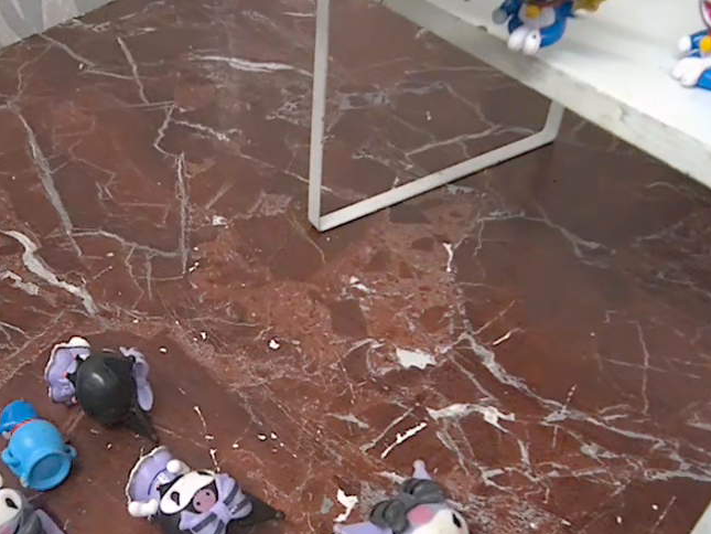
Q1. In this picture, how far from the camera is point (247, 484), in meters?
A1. around 0.358 meters

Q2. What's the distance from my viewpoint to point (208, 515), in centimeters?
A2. around 30.4 centimeters

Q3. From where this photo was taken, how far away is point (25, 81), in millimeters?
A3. around 673 millimeters

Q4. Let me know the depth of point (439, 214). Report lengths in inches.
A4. around 21.1 inches

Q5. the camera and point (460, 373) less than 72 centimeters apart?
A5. yes

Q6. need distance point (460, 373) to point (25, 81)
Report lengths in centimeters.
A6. around 49.1 centimeters

